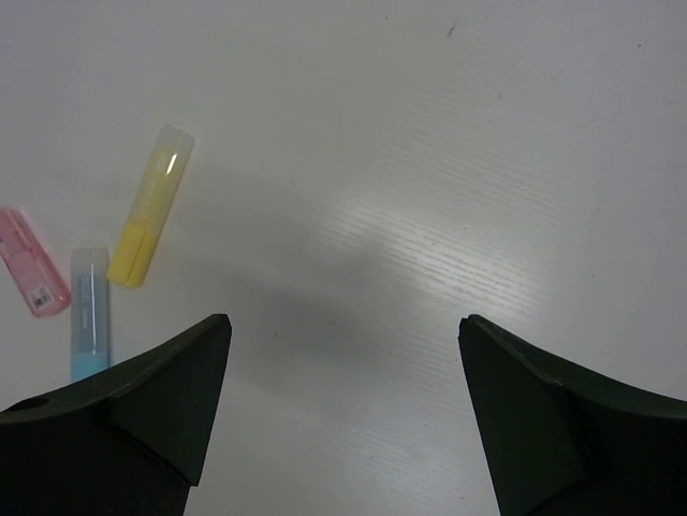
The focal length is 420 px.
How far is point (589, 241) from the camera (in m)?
0.288
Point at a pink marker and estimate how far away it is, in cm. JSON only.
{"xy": [41, 285], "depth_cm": 29.4}
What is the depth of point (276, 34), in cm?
29.4
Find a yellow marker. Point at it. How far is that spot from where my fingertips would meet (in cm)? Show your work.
Where the fingertips would meet: at (343, 324), depth ≈ 14.9 cm
Yellow marker: at (167, 160), depth ≈ 29.2 cm
Ahead = object depth − fingertip depth = 29.2 − 14.9 = 14.3 cm
Right of the fingertips ≈ -12.5 cm
Down from the fingertips ≈ -9.3 cm
Total distance = √(ahead² + right² + down²) = √(14.3² + (-12.5)² + (-9.3)²) = 21.1 cm
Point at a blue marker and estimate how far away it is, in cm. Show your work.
Pixel: (89, 314)
Opposite edges: (72, 314), (107, 314)
Span in the image = 107 − 72 = 35 px
Real span ≈ 2.4 cm
Distance from the camera = focal length × real span ÷ span in the image = 420 × 2.4 ÷ 35 = 28.8 cm
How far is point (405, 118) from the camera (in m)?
0.292
